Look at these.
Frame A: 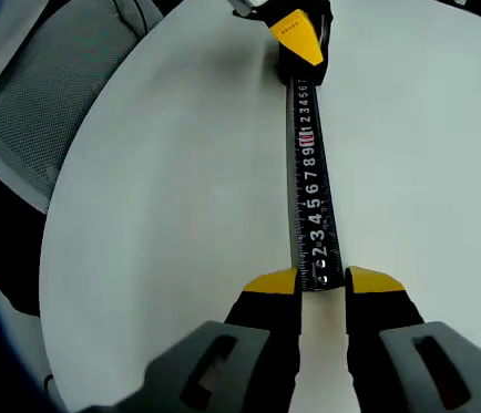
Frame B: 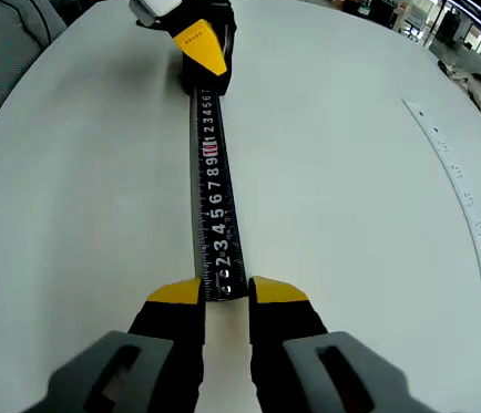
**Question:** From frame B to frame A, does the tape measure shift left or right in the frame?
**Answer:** right

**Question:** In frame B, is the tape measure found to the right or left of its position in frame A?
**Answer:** left

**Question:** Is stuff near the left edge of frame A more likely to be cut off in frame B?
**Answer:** yes

